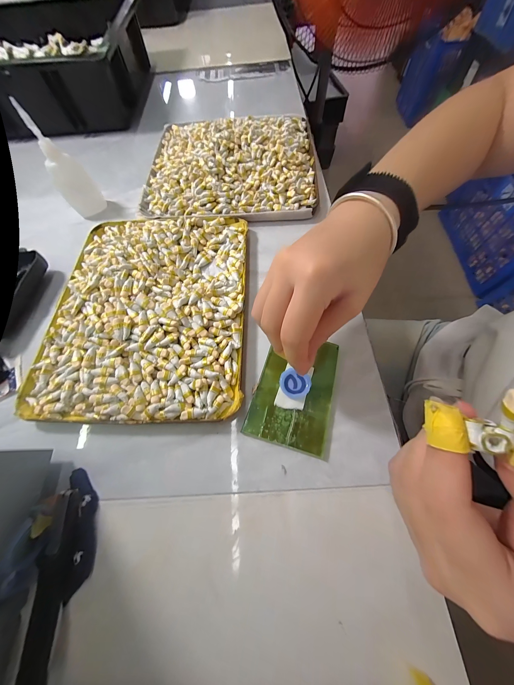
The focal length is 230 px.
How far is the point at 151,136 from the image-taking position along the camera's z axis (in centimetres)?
39.3

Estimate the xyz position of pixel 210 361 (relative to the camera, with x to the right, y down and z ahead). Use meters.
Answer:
(-0.042, 0.017, 0.203)

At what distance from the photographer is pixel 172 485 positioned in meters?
0.184

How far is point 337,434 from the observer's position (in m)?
0.192

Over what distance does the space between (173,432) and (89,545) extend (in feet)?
0.303

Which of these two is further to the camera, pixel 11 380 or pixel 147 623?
pixel 11 380

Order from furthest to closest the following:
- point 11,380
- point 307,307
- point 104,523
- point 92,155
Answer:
point 92,155, point 11,380, point 104,523, point 307,307

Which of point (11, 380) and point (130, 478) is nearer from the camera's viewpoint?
point (130, 478)

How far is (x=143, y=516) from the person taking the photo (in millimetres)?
176

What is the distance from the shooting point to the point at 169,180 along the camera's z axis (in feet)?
1.002

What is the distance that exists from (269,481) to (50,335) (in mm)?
251

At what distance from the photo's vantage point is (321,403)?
0.202m

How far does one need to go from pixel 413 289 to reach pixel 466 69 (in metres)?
1.234

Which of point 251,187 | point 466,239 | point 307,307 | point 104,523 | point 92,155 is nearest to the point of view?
point 307,307

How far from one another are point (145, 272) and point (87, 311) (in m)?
0.070

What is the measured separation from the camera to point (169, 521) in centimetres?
17.3

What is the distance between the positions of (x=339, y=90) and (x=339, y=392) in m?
1.646

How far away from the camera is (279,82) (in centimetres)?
46.8

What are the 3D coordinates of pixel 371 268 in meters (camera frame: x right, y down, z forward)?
(0.075, -0.048, 0.149)

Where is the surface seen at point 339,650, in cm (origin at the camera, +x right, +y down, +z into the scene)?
(5.0, 18.6, 13.7)

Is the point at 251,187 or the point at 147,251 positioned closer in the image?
the point at 147,251

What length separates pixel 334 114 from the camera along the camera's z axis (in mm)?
1216

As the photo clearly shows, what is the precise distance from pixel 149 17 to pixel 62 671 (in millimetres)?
1148
